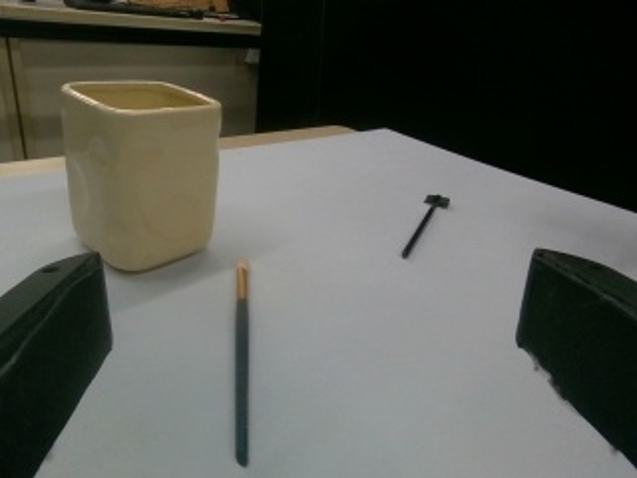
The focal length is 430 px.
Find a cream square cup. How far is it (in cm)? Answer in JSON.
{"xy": [142, 170], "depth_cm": 25.4}
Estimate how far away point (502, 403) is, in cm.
23.3
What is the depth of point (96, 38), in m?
1.042
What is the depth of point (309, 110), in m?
1.612
